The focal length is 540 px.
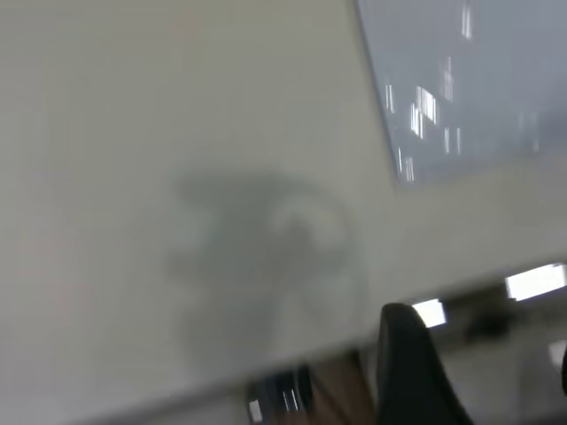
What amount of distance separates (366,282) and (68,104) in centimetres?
32.0

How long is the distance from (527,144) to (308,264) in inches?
9.25

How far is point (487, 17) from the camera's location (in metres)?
0.502

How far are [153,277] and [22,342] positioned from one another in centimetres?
13.4

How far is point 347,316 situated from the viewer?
0.523 meters

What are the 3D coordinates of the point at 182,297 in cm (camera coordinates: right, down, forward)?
(-10.0, 7.5, 51.2)

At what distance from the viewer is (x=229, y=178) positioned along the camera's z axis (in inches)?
19.93

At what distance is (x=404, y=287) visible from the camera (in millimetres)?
524

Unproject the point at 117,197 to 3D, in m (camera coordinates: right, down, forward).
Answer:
(-0.158, -0.019, 0.502)

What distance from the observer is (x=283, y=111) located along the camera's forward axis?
50.4 centimetres

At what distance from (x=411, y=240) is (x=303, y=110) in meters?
0.161

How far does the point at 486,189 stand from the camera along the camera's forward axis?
0.519 m

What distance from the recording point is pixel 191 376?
0.519 meters

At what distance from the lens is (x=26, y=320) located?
50.6 cm

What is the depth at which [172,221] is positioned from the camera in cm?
50.6

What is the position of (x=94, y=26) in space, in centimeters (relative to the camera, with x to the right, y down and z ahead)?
(-17.4, -17.3, 49.0)

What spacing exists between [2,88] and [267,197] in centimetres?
25.6

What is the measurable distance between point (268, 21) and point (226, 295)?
0.257m
